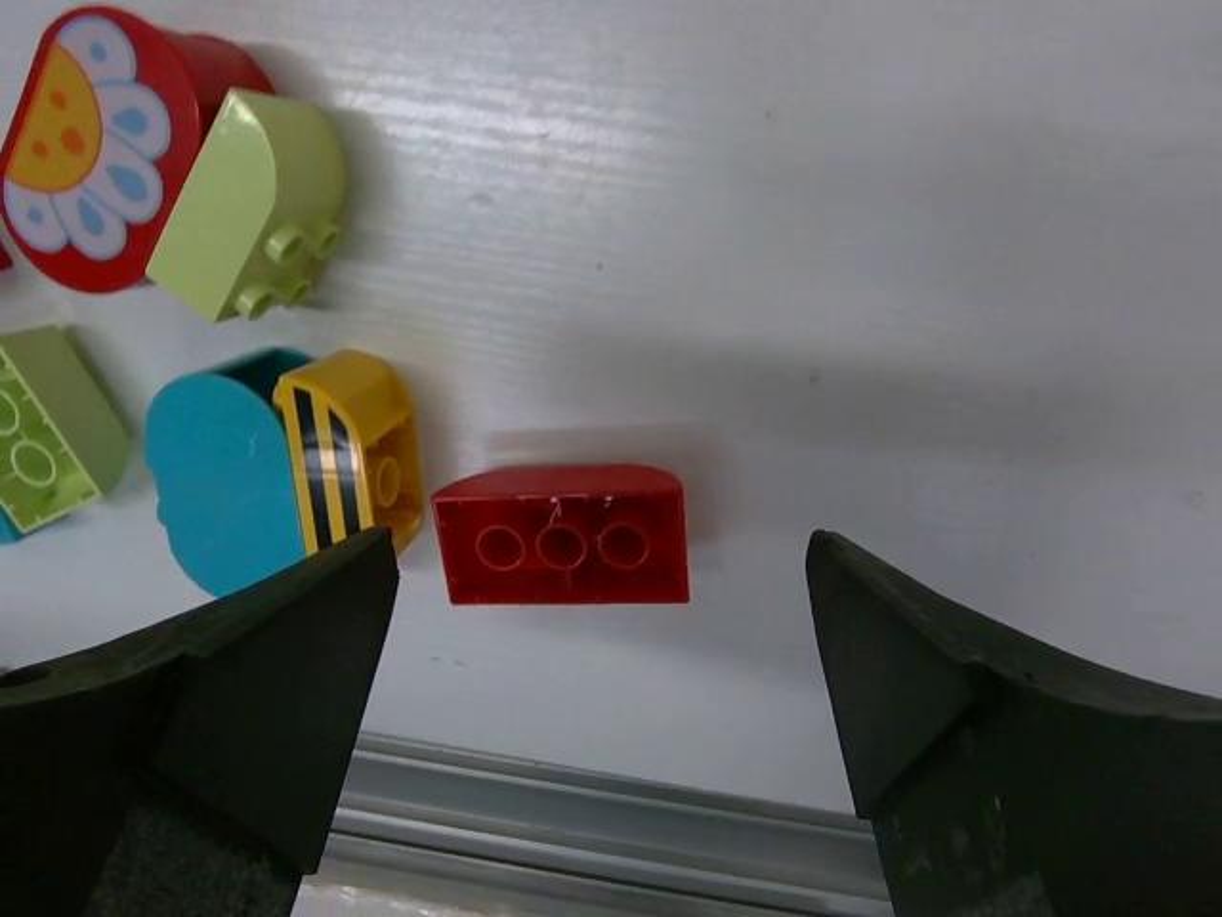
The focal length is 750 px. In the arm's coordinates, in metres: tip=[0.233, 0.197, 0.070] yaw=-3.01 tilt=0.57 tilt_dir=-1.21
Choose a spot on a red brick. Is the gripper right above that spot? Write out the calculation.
Red brick: at (558, 537)
Where the gripper would land: (626, 486)
Error right in the image ≈ -0.017 m
Error up in the image ≈ -0.015 m
Image right, in the arm's axes = (cos(yaw), sin(yaw)) = (cos(-3.01), sin(-3.01)) = (-0.991, -0.131)
Image up, in the arm's axes = (-sin(yaw), cos(yaw)) = (0.131, -0.991)
Move = error right × image right + error up × image up = -0.017 × (-0.991, -0.131) + (-0.015) × (0.131, -0.991) = (0.015, 0.017) m
Goal = tip + move = (0.233, 0.197) + (0.015, 0.017) = (0.248, 0.214) m
Length of the move = √(0.015² + 0.017²) = 0.023 m
Lined up (within 0.02 m)? 0.023 ≥ 0.02, so no
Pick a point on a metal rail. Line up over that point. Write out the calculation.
Metal rail: at (631, 824)
Where the gripper would land: (626, 486)
Error right in the image ≈ -0.004 m
Error up in the image ≈ -0.136 m
Image right, in the arm's axes = (cos(yaw), sin(yaw)) = (cos(-3.01), sin(-3.01)) = (-0.991, -0.131)
Image up, in the arm's axes = (-sin(yaw), cos(yaw)) = (0.131, -0.991)
Move = error right × image right + error up × image up = -0.004 × (-0.991, -0.131) + (-0.136) × (0.131, -0.991) = (-0.014, 0.135) m
Goal = tip + move = (0.233, 0.197) + (-0.014, 0.135) = (0.219, 0.332) m
Length of the move = √((-0.014)² + 0.135²) = 0.136 m
Lined up before moving (within 0.02 m)? 0.136 ≥ 0.02, so no
